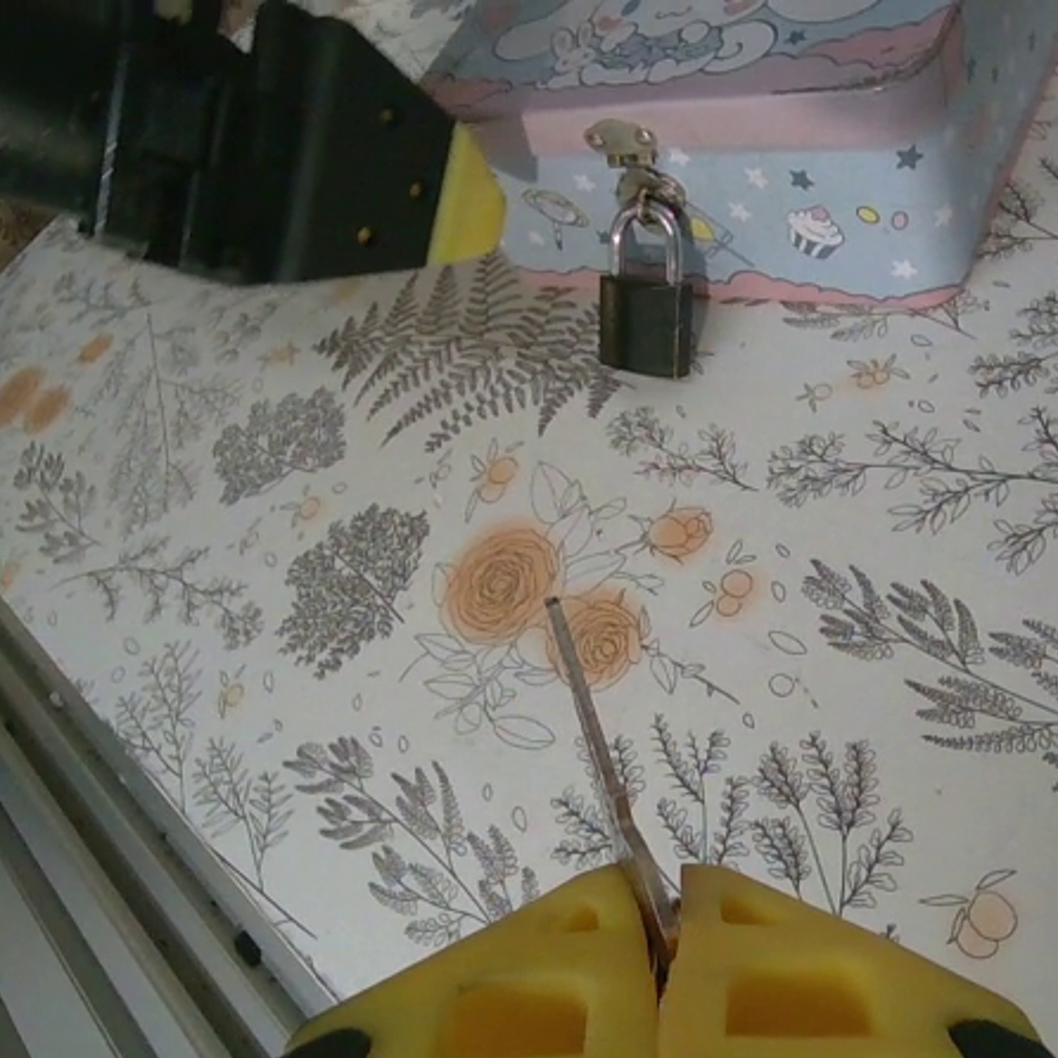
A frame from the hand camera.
- Is the small dark padlock less broad than 4 centimetres? Yes or no?
- Yes.
- Horizontal centring check: should the pastel tin box at [840, 136] move left or right, with the camera held still?
- Left.
- To reach the small dark padlock, does the pastel tin box at [840, 136] need to go left or right, judging by the image?
- Left.
- Should the pastel tin box at [840, 136] go down or up in the frame in order to reach the small dark padlock?
- Down.
